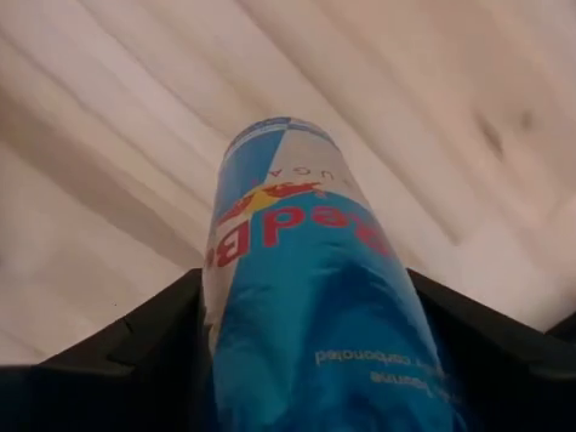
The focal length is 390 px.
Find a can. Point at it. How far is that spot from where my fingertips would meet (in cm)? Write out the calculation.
Where the fingertips would meet: pixel (306, 282), depth ~ 10.9 cm
Can: pixel (329, 361), depth ~ 5.8 cm
Forward = object depth - fingertip depth = 5.8 - 10.9 = -5.1 cm
Right of the fingertips ~ -0.2 cm
Down from the fingertips ~ 0.3 cm
Total distance = sqrt(forward**2 + right**2 + down**2) = sqrt((-5.1)**2 + (-0.2)**2 + 0.3**2) = 5.1 cm
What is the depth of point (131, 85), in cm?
20.9
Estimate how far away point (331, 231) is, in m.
0.083
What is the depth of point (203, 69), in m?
0.206
